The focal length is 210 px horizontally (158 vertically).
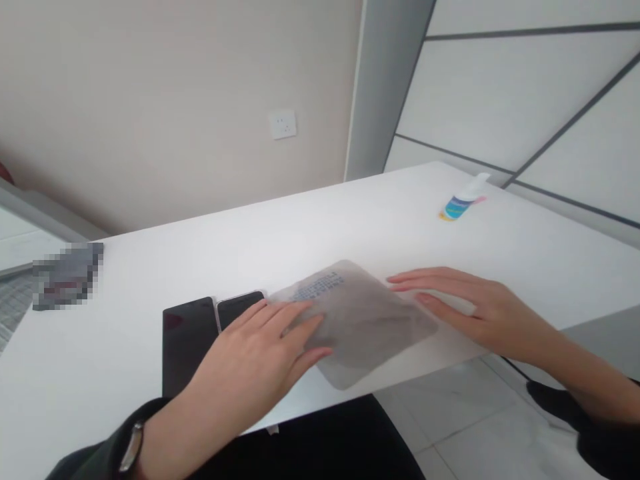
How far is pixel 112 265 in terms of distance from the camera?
0.362 meters

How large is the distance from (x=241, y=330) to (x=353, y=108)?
2.883 feet

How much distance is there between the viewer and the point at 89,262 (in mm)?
344

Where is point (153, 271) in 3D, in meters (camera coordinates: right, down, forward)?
(-0.329, 0.082, 0.369)

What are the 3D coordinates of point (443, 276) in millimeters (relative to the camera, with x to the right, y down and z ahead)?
(127, 52, 246)

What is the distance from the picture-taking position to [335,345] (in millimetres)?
251

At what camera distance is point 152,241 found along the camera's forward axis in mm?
382

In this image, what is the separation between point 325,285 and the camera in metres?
0.312

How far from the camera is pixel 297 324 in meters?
0.207

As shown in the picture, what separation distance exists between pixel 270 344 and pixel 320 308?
11.4 cm

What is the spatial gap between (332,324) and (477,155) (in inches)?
24.11

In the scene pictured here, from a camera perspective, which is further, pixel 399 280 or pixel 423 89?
pixel 423 89

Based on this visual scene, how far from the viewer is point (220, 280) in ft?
1.204

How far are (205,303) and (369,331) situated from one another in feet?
0.729

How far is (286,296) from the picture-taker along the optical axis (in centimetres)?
30.0

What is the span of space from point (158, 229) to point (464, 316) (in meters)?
0.509

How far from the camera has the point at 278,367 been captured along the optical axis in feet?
0.539

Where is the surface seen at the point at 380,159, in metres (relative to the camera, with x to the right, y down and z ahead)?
(0.205, -0.376, 0.799)

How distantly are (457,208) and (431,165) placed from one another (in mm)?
231
